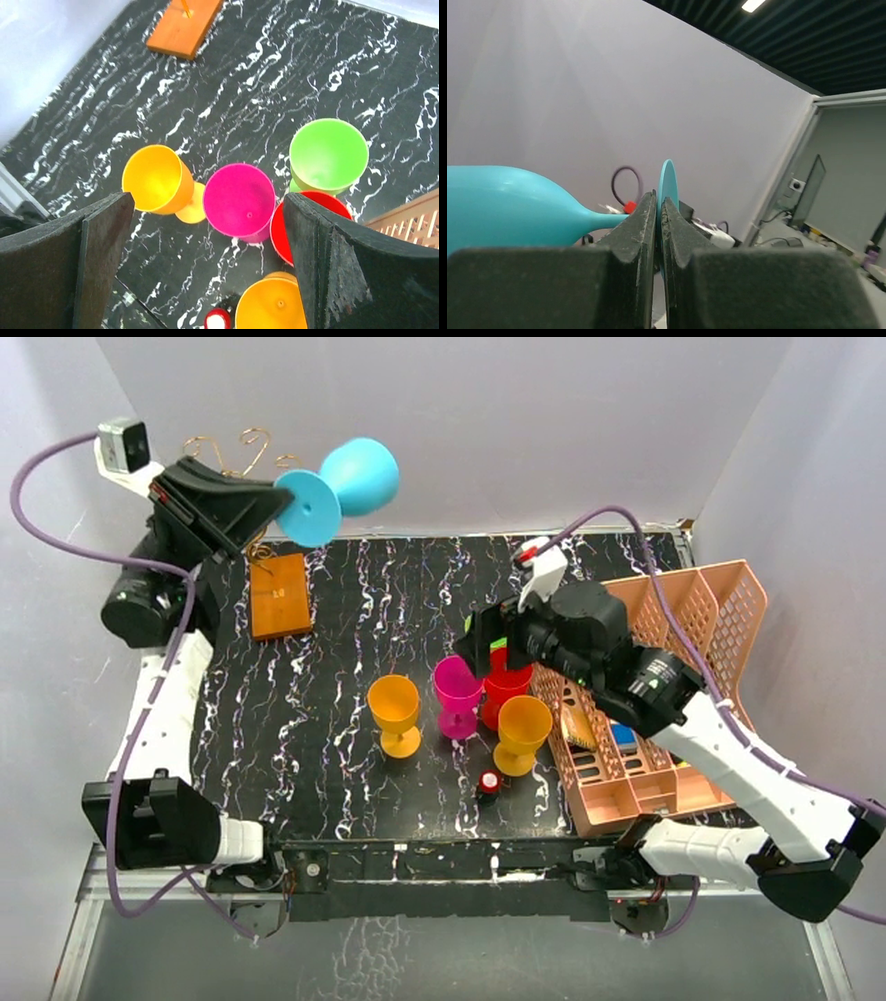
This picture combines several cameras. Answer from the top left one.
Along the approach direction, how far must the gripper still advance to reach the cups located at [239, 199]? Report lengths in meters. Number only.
0.123
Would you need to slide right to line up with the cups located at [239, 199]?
yes
